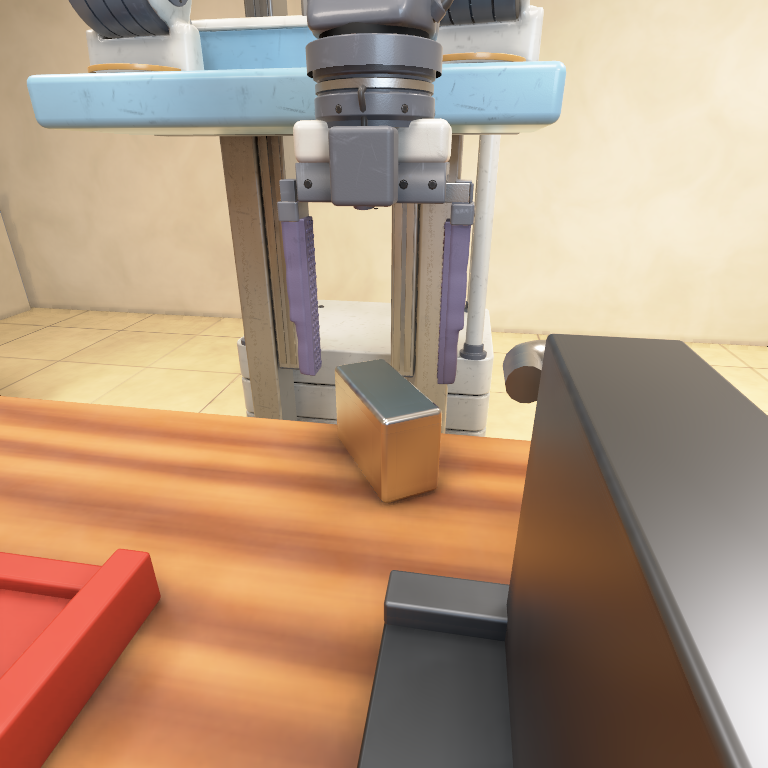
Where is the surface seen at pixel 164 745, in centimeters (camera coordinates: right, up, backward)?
(-8.0, -13.2, -17.7)

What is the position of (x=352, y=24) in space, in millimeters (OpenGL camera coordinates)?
(-14, 165, -223)

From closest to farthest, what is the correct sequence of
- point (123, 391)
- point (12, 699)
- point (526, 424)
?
point (12, 699) < point (526, 424) < point (123, 391)

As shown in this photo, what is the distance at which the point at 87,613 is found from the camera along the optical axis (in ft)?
0.634

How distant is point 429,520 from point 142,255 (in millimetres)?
3365

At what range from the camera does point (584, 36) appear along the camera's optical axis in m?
2.289

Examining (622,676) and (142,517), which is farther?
(142,517)

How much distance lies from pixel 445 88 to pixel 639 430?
0.443 metres

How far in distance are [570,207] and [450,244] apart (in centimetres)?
266.0

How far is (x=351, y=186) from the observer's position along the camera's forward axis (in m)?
0.240

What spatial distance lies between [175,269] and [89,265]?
613mm

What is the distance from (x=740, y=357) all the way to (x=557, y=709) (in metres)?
3.100

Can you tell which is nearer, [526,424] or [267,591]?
[267,591]

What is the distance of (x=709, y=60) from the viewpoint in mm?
2251

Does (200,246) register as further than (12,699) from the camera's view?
Yes

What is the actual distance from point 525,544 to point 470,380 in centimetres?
77.8

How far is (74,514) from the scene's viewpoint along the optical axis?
0.957 ft

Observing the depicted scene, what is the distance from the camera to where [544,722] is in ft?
0.383

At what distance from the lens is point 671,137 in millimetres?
2398

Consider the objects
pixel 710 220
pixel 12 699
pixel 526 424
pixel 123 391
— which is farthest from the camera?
pixel 710 220

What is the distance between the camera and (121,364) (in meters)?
2.484

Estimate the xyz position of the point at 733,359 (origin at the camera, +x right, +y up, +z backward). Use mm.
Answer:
(1834, 129, -2556)

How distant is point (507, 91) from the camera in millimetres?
435
